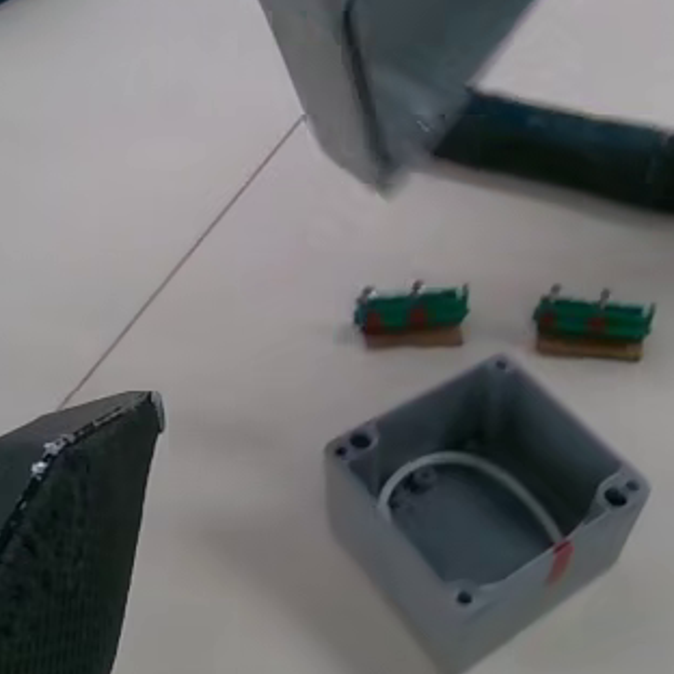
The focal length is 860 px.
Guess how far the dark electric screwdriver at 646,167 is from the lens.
41.7 centimetres

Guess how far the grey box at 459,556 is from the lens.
28.8 centimetres

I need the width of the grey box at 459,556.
8.5 centimetres

